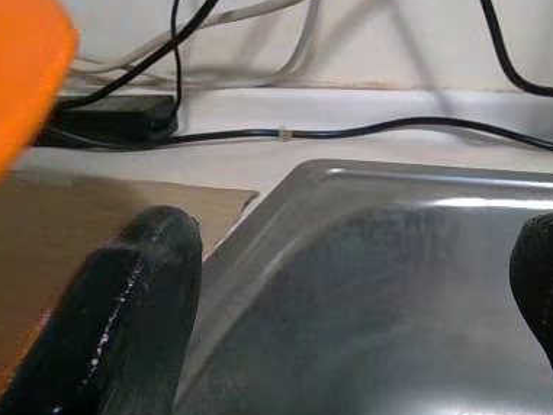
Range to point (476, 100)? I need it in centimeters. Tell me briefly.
In this image, the depth of point (476, 100) is roughly 43 cm.
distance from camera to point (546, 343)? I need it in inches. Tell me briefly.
Measured from the camera, point (546, 343) is 4 in away.
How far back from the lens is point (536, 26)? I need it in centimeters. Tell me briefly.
Along the camera's viewing axis, point (536, 26) is 40 cm out.
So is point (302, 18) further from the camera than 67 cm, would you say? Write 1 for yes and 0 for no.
0
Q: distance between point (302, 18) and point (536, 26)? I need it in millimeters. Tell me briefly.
Between point (302, 18) and point (536, 26), the distance is 176 mm.
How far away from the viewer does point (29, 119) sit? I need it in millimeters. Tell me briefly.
The range from the camera to point (29, 119) is 156 mm.
